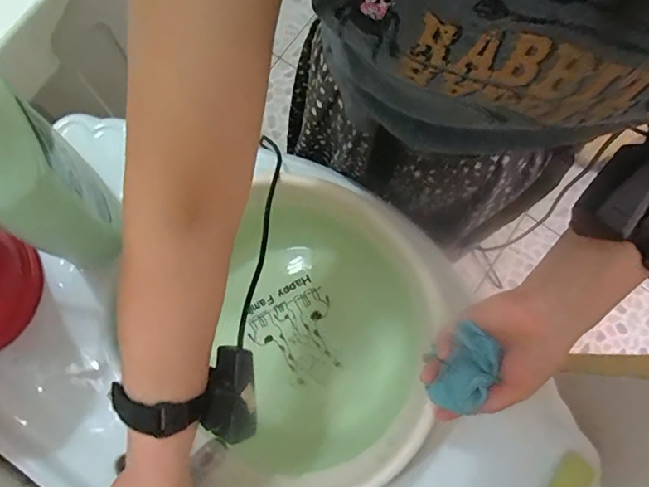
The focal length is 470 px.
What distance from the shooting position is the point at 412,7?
9.64 inches

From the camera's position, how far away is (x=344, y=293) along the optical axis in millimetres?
588

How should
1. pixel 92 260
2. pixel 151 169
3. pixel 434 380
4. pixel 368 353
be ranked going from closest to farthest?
pixel 151 169, pixel 434 380, pixel 92 260, pixel 368 353

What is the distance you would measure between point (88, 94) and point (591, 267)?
67.2 centimetres

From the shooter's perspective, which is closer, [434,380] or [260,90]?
[260,90]

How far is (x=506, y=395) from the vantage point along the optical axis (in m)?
0.367

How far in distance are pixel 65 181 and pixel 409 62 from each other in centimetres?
30.6

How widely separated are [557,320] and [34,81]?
64.7cm

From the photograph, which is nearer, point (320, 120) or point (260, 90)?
point (260, 90)

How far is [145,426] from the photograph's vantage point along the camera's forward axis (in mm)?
314

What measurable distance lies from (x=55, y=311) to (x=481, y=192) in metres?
0.497

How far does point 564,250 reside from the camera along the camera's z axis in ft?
1.206

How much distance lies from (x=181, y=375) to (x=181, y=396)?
1.7 cm

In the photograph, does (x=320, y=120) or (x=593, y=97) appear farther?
(x=320, y=120)

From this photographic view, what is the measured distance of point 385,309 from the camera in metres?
0.578

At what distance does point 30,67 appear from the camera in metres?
0.574

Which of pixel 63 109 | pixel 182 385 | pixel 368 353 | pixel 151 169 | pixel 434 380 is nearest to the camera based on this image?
pixel 151 169

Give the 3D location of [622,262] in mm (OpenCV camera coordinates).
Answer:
(206, 14, 345)

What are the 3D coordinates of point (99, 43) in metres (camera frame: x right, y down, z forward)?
(-0.320, -0.284, 0.662)

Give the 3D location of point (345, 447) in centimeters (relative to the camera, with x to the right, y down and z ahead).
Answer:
(2.3, 23.8, 54.4)

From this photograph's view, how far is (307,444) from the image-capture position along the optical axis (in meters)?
0.554

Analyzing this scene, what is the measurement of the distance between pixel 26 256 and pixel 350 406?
1.330 feet

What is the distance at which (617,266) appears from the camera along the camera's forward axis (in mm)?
346
